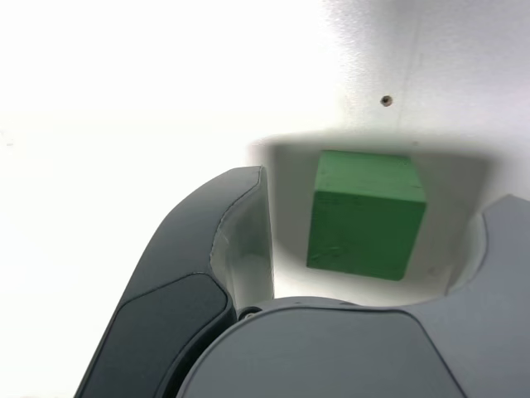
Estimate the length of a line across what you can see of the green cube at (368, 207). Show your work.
Actual size: about 5.0 cm
Edges: (361, 274), (375, 154)
Apparent size = sqrt((375 - 361)^2 + (274 - 154)^2) = 121 px
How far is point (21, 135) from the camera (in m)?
0.18
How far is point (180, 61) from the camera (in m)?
0.14
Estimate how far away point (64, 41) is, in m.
0.14
